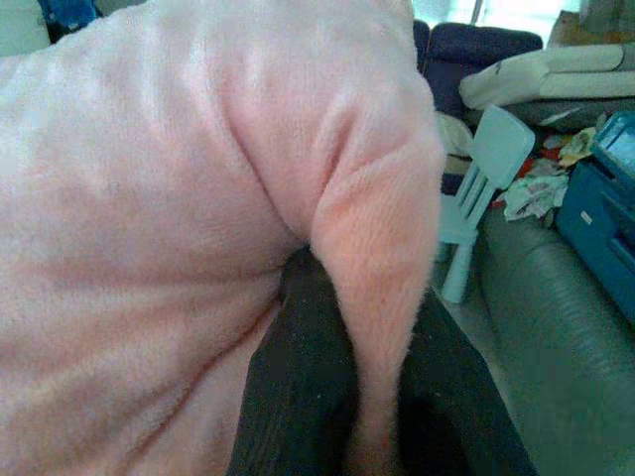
Q: Work out how far the point at (x=433, y=178) is from the camera's viewpoint.
A: 7.3 centimeters.
Q: Camera distance of the point at (x=36, y=109)?
A: 9.4 centimeters.
Q: What distance is the point at (x=84, y=387) from the camera at?
A: 7.6 centimeters.
Q: Need depth of the point at (x=362, y=392) from the camera.
A: 6.2 centimeters.
Q: Give me the depth of the point at (x=431, y=201).
A: 7.1 centimeters.
Q: What's the distance to the point at (x=301, y=104) from the camera position?
A: 8.1 centimeters.
Q: What depth does the camera see the point at (x=291, y=255) at?
A: 9.3 centimeters.
